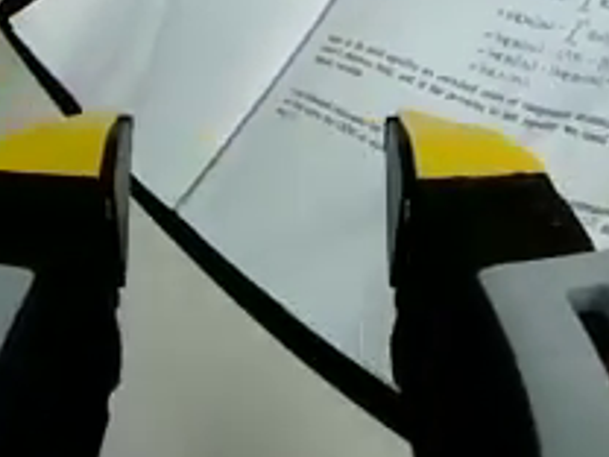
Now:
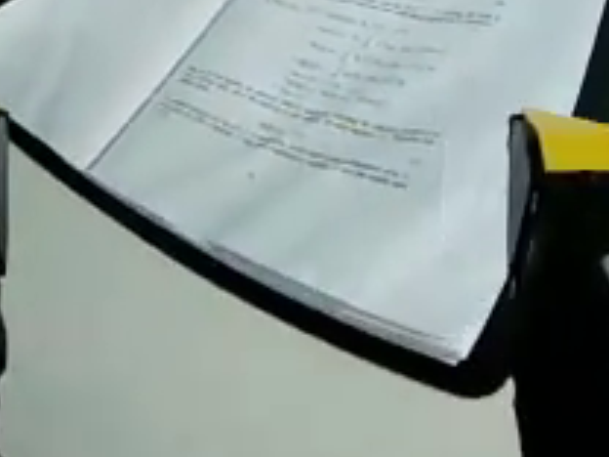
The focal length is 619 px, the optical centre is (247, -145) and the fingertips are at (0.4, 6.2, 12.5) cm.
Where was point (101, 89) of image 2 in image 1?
[201, 73]
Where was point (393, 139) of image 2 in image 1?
out of view
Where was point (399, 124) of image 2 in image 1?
out of view
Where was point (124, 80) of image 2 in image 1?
[234, 60]
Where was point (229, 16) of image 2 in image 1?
out of view
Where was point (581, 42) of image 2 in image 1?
out of view
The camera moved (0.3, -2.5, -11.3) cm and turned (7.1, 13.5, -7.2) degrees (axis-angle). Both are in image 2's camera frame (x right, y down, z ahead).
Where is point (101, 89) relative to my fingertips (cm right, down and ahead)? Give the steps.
Match in image 1: (201, 73)
Lens distortion: too large to triangulate
Estimated depth ≈ 30.0 cm
Right of the camera ≈ -7.6 cm
Down from the camera ≈ 12.2 cm
From the fingertips = (right, down, depth) - fingertips = (-7.6, 12.2, 30.0) - (0.4, 6.2, 12.5) = (-8.0, 6.0, 17.5) cm
Would closing now pinch that exact spot? no
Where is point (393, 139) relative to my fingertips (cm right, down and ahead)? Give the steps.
Match in image 1: out of view, so can't triangulate
Estimated depth ≈ 20.8 cm
Right of the camera ≈ 5.4 cm
Down from the camera ≈ 10.5 cm
From the fingertips = (right, down, depth) - fingertips = (5.4, 10.5, 20.8) - (0.4, 6.2, 12.5) = (5.0, 4.3, 8.3) cm
Would closing now pinch that exact spot? no
